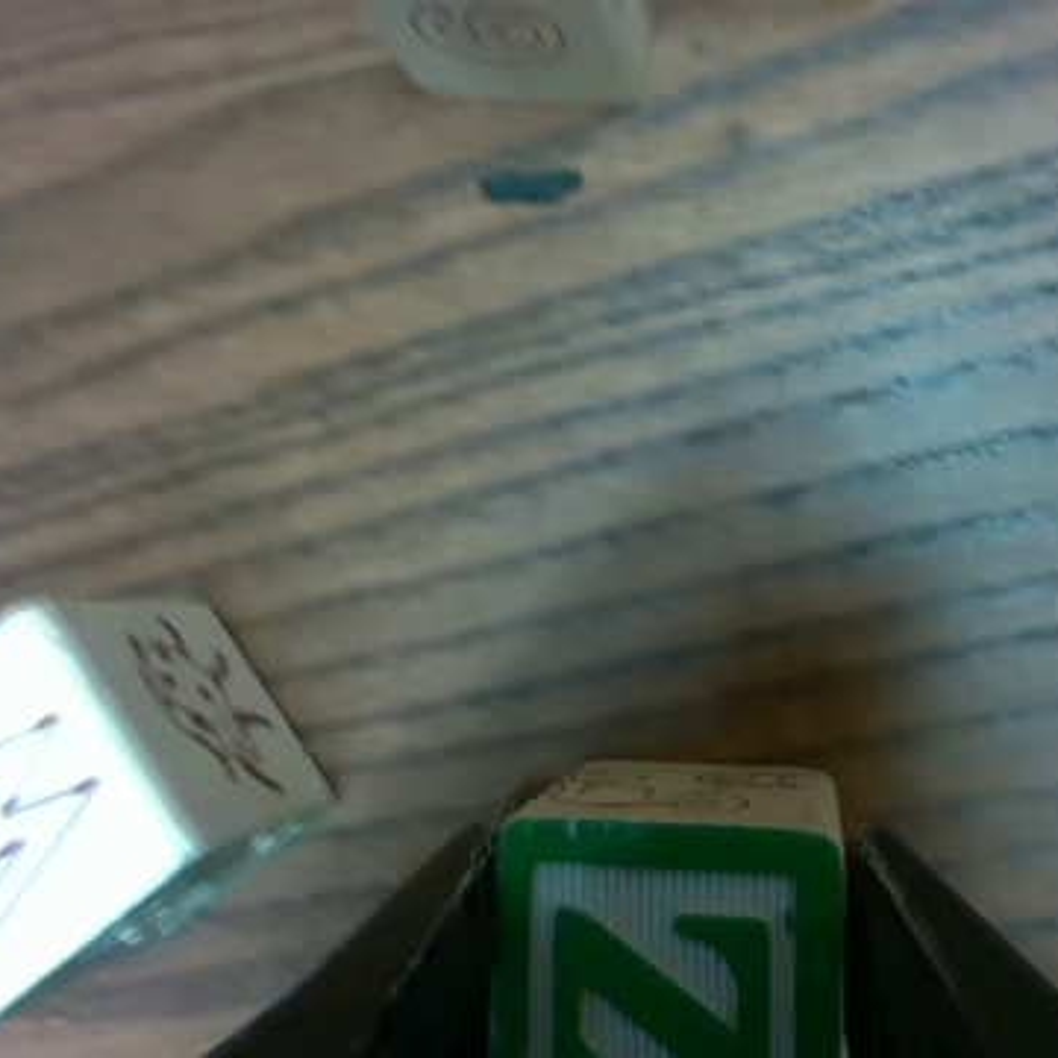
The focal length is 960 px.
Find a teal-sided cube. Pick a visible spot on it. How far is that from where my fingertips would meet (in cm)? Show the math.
Where the fingertips would meet: at (668, 874), depth ≈ 9.5 cm
Teal-sided cube: at (668, 862), depth ≈ 8.0 cm
Forward = object depth - fingertip depth = 8.0 - 9.5 = -1.5 cm
Right of the fingertips ≈ 0.0 cm
Down from the fingertips ≈ -0.6 cm
Distance = sqrt(forward^2 + right^2 + down^2) = sqrt((-1.5)^2 + 0.0^2 + (-0.6)^2) = 1.6 cm
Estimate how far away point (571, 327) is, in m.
0.118
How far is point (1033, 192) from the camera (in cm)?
11.2
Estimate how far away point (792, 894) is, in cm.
7.9
